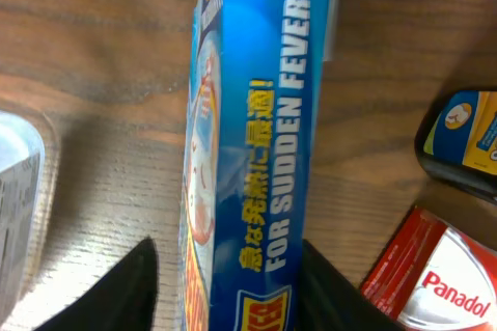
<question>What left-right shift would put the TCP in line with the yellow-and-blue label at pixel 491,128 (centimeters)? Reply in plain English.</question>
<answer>The lateral offset of the yellow-and-blue label at pixel 491,128 from the gripper fingertips is 11.2 cm right.</answer>
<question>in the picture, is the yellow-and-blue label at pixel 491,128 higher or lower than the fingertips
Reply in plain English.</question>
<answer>In the picture, the yellow-and-blue label at pixel 491,128 appears higher than the fingertips.</answer>
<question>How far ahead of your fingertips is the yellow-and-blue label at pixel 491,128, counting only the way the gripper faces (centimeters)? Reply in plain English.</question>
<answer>For the fingertips to be even with the yellow-and-blue label at pixel 491,128, the arm must advance 5.9 cm.</answer>
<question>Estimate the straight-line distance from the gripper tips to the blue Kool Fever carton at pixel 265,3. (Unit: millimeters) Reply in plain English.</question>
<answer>The blue Kool Fever carton at pixel 265,3 lies roughly 69 mm from the fingertips.</answer>
